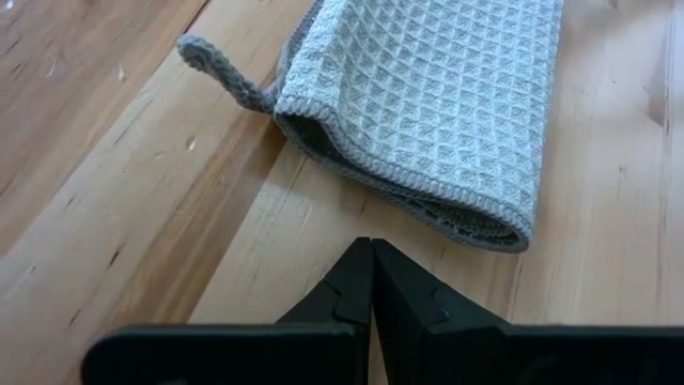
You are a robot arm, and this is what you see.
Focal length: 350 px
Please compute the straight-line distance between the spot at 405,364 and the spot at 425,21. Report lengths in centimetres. 11.3 cm.
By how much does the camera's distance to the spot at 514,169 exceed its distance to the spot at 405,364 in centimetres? 4.2 cm.
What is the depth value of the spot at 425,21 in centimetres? 12.5 cm.
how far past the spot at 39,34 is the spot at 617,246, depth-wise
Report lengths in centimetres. 6.1 cm.
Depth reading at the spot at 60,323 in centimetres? 8.2 cm.
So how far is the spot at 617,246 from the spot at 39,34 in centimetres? 23.0 cm.
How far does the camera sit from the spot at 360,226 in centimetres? 11.5 cm.
